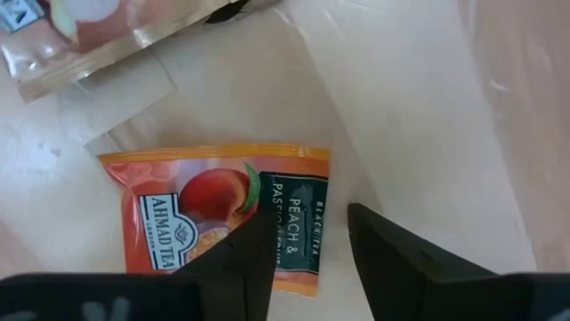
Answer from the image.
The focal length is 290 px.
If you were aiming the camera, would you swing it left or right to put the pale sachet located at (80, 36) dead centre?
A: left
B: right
A
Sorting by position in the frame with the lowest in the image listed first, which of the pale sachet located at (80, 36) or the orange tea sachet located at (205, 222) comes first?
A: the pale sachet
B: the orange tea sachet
B
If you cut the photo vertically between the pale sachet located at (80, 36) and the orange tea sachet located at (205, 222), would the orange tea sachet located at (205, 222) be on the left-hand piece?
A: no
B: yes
A
